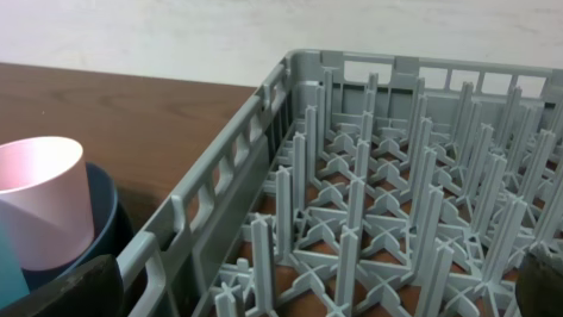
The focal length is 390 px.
Camera view: the pink cup at [29, 172] left or right of the gripper? -> left
From the fingertips, how far forward (along the gripper axis) is the pink cup at [29, 172]? Roughly is fine. -> 180 mm
